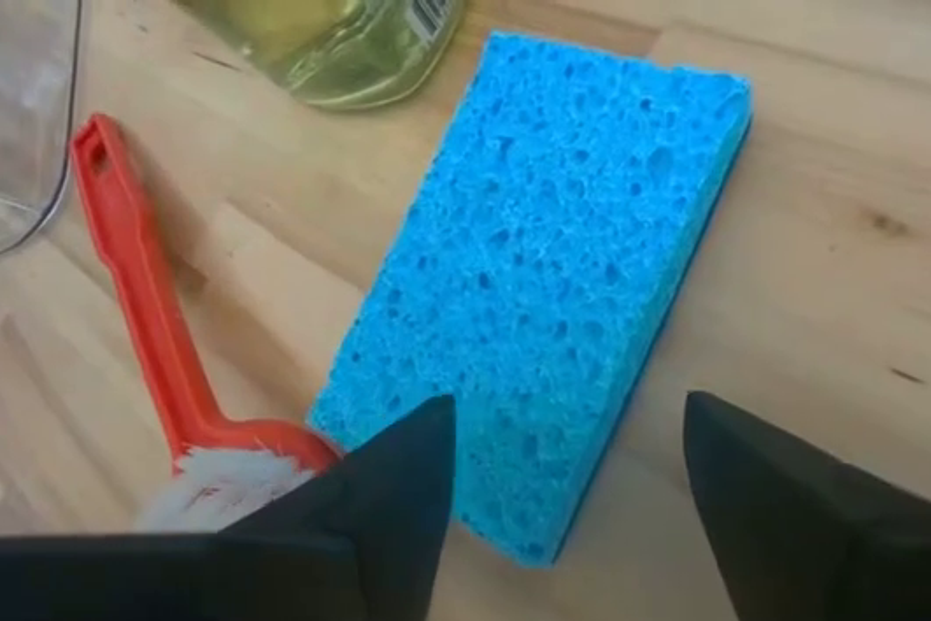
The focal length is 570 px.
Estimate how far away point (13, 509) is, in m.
0.18
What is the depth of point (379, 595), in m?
0.06
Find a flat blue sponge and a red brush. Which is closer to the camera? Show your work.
Flat blue sponge: pixel (535, 271), depth ~ 11.8 cm
Red brush: pixel (160, 358), depth ~ 14.6 cm
Compare the depths: 11.8 < 14.6
Closer to the camera: flat blue sponge
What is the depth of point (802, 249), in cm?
11.3
